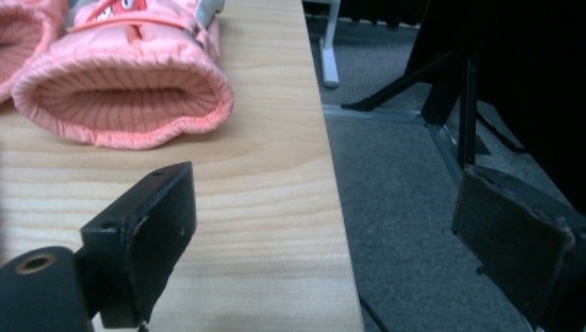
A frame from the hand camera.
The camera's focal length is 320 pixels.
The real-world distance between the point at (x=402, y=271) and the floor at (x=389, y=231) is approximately 12.0 cm.
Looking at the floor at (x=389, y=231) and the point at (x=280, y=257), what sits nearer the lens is the point at (x=280, y=257).
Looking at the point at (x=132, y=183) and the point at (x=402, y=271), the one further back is the point at (x=402, y=271).
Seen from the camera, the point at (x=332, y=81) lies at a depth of 135.3 cm.
